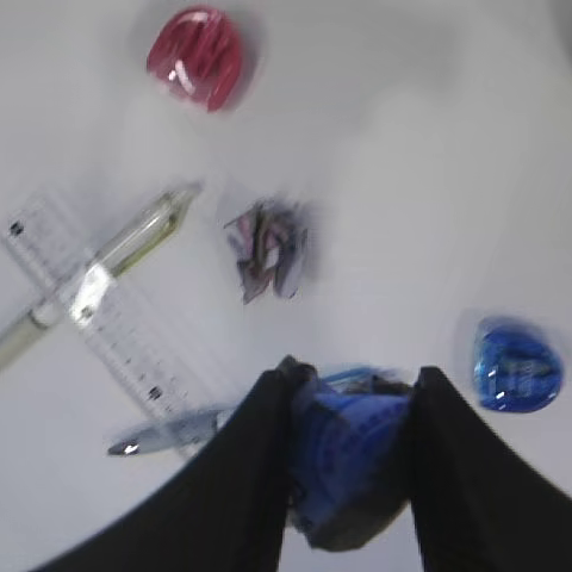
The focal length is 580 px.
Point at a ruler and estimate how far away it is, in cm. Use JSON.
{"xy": [116, 324], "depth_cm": 29.2}
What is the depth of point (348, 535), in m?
0.11
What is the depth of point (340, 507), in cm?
10.2
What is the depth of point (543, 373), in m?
0.29
